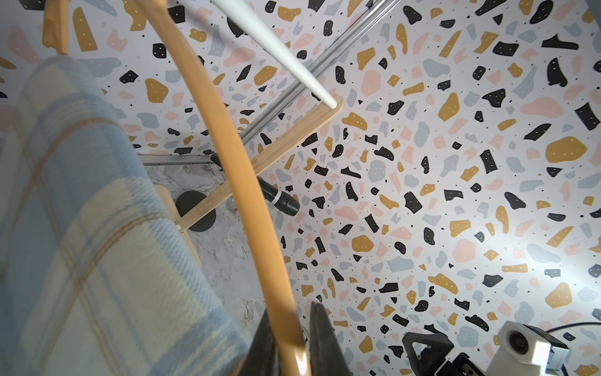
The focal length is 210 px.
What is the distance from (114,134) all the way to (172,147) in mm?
492

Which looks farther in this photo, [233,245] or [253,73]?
[233,245]

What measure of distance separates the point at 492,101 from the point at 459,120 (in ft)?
0.23

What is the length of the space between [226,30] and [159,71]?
0.14m

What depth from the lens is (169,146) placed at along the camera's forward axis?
57.2cm

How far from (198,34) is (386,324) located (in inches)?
32.57

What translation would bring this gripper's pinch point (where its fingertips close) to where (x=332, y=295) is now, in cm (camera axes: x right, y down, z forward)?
(11.8, 26.2, 61.0)

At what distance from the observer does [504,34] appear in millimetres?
459

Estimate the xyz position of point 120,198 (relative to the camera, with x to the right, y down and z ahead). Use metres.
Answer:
(-0.105, 0.002, 0.126)

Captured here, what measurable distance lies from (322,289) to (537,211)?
0.59m

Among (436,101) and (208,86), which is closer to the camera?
(208,86)

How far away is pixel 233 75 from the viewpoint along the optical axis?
1.568ft

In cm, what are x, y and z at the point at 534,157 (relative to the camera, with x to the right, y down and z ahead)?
(54.2, -8.3, 47.9)

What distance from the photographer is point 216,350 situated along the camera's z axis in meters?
0.10

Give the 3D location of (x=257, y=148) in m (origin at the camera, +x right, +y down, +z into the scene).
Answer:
(-0.135, -0.148, 0.711)

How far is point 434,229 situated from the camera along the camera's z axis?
0.57 meters

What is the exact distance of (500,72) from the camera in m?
0.47

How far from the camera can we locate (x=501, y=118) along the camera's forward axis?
19.17 inches

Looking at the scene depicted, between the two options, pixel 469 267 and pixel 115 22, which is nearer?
pixel 115 22

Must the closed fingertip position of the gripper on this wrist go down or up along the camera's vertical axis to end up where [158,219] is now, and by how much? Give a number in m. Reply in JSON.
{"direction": "up", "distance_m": 0.037}

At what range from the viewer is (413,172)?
56.6 centimetres

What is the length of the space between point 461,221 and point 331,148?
0.39 metres

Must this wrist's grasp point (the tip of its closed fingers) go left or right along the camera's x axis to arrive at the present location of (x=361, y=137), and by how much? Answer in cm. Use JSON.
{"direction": "right", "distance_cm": 18.1}

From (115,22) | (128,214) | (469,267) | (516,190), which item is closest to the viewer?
(128,214)

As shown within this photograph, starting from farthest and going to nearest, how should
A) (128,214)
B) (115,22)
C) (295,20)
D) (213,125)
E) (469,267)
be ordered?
(469,267), (295,20), (115,22), (128,214), (213,125)

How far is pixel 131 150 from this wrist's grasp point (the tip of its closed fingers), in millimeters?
149

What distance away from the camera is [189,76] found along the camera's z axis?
0.251 ft
